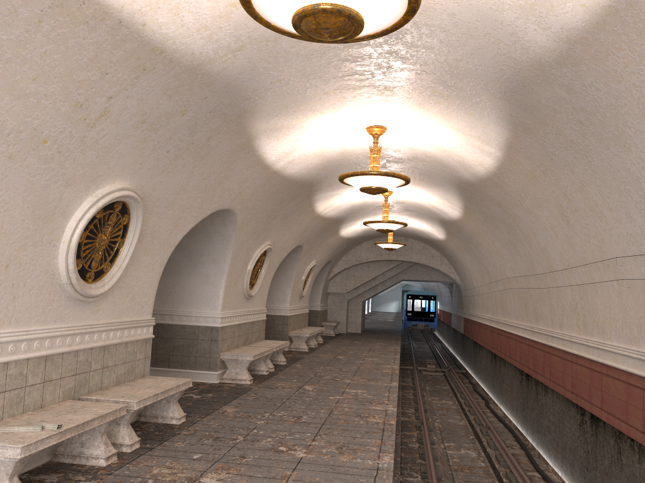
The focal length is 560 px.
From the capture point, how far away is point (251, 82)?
565cm

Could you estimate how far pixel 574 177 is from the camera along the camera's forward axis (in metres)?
5.94

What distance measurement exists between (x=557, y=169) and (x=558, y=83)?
1.71 m

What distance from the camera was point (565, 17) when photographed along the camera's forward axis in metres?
3.84

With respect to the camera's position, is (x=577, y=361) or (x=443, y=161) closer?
(x=577, y=361)

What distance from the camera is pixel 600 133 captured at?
4816mm

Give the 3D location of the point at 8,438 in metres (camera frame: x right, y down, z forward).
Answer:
(-2.25, 1.41, 4.00)

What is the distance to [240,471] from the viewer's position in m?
5.06

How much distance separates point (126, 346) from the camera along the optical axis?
256 inches

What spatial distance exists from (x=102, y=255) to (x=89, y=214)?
72 cm

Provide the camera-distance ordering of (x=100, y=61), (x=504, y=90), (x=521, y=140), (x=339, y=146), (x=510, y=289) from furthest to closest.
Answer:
1. (x=510, y=289)
2. (x=339, y=146)
3. (x=521, y=140)
4. (x=504, y=90)
5. (x=100, y=61)

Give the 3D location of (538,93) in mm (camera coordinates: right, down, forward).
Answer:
(1961, -1345, 5063)

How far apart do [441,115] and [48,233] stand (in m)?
4.59

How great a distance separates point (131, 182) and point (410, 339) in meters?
28.8

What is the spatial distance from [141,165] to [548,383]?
7289 mm

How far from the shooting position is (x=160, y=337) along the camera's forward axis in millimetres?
9952

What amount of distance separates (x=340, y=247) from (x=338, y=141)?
11.5m

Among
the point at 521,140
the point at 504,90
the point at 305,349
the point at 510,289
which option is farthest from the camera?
the point at 305,349

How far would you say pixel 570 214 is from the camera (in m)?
6.73

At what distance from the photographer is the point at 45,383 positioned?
5.05 meters

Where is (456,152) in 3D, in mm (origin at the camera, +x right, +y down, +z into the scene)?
(1962, -1301, 8151)

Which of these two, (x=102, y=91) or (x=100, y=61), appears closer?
(x=100, y=61)

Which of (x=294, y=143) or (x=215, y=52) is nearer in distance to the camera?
(x=215, y=52)
